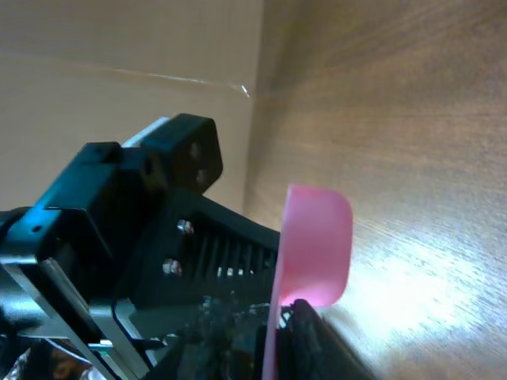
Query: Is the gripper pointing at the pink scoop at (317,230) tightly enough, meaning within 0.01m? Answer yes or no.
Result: no
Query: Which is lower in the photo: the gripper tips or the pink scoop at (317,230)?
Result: the gripper tips
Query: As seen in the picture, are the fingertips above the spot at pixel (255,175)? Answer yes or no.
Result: no
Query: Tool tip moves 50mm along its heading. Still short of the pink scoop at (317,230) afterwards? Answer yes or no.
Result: no
